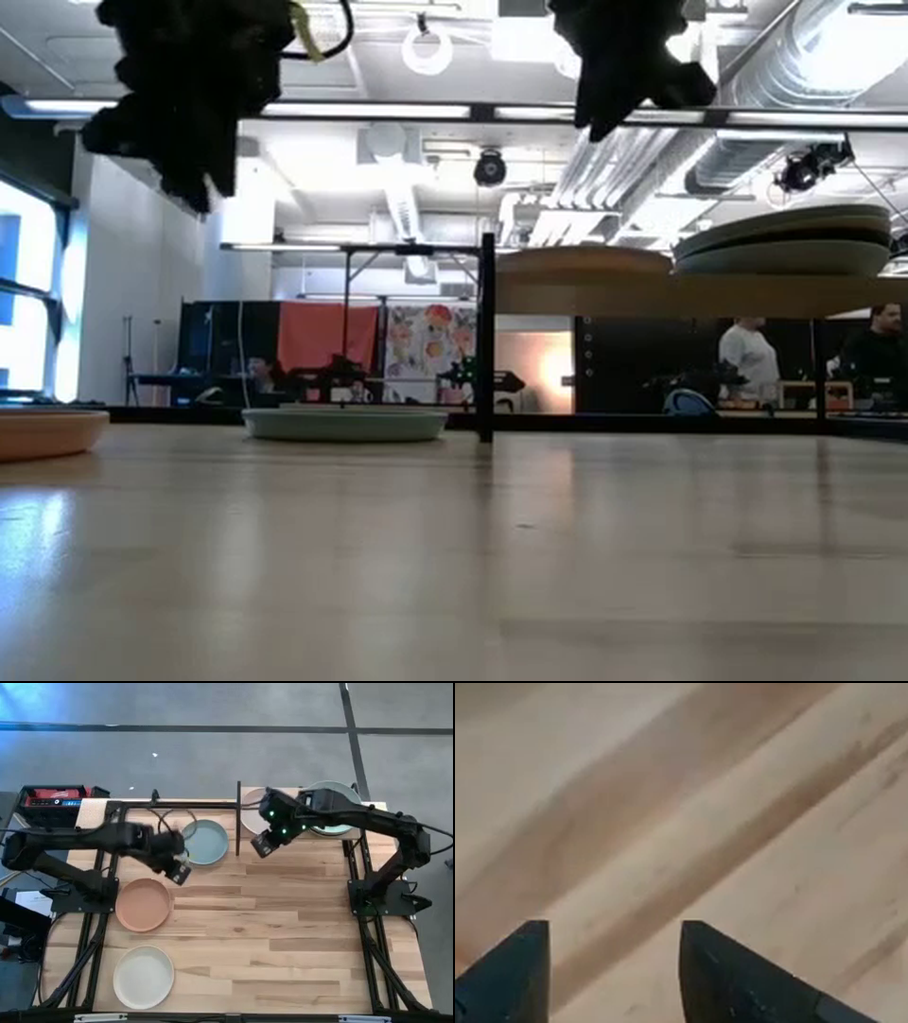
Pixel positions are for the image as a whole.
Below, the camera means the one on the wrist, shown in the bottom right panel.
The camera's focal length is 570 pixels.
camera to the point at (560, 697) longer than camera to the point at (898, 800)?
no

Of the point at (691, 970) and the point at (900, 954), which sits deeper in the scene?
the point at (900, 954)

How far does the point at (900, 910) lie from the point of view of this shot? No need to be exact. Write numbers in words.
thirty-five centimetres

